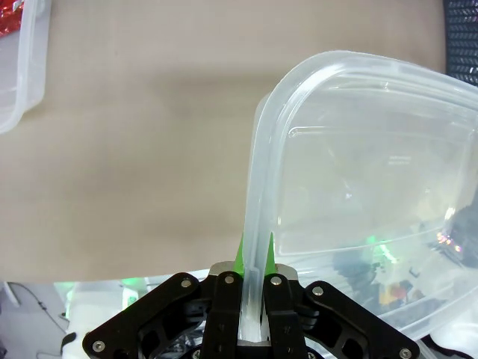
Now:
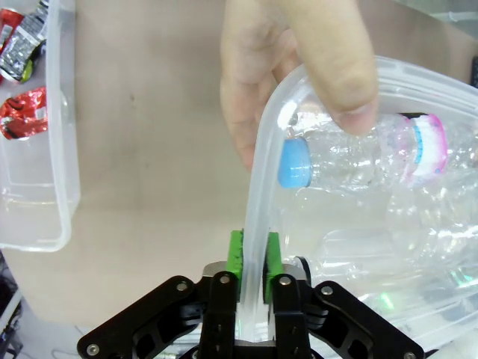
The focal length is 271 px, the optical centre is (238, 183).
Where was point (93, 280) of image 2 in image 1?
[52, 209]
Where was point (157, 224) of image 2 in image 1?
[124, 121]
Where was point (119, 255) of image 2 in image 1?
[81, 168]
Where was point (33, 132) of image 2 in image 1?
[6, 30]
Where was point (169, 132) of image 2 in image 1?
[142, 16]
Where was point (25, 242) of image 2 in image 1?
out of view
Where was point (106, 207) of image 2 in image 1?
[69, 106]
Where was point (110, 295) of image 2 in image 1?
[71, 229]
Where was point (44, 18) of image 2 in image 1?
out of view
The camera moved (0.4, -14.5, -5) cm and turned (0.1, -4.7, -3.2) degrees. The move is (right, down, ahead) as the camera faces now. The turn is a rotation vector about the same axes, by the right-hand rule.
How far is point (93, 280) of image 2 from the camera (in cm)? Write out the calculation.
In image 1: (52, 209)
Lens distortion: too large to triangulate
Depth by eye ≈ 40.5 cm
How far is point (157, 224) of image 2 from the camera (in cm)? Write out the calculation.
In image 1: (124, 121)
Lens distortion: too large to triangulate
Depth by eye ≈ 38.0 cm
